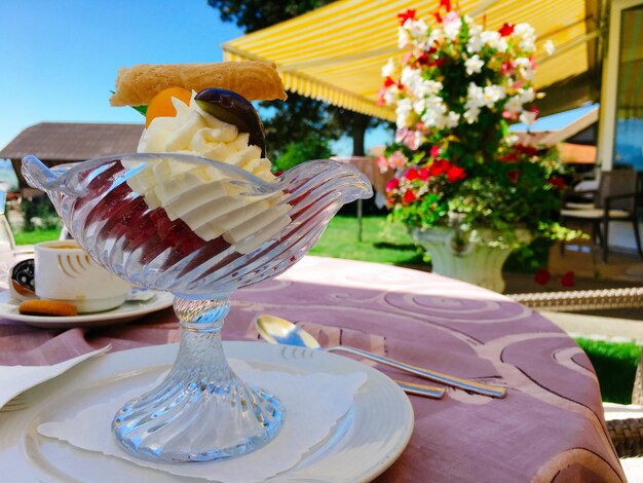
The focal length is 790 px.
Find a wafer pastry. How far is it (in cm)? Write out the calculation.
Position in the image: (198, 79)
Edges: (116, 83), (280, 79)
Apparent span = √((280 - 116)² + (83 - 79)²) = 164 px
True span ≈ 9.8 cm
Distance = focal length · true span / apparent span = 790 · 9.8 / 164 = 47.2 cm
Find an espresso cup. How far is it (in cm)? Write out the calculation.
Position in the image: (76, 277)
Edges: (34, 256), (122, 302)
Apparent span = √((122 - 34)² + (302 - 256)²) = 99 px
True span ≈ 7.3 cm
Distance = focal length · true span / apparent span = 790 · 7.3 / 99 = 58.3 cm
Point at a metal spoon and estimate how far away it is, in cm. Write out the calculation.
Position in the image: (306, 339)
Edges: (255, 323), (505, 395)
Apparent span = √((505 - 255)² + (395 - 323)²) = 260 px
True span ≈ 18.1 cm
Distance = focal length · true span / apparent span = 790 · 18.1 / 260 = 55.0 cm
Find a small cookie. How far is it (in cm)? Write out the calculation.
Position in the image: (47, 308)
Edges: (17, 307), (77, 310)
Apparent span = √((77 - 17)² + (310 - 307)²) = 60 px
True span ≈ 4.3 cm
Distance = focal length · true span / apparent span = 790 · 4.3 / 60 = 56.6 cm
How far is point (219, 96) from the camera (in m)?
0.418
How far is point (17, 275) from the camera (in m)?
0.612
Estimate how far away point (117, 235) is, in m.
0.407
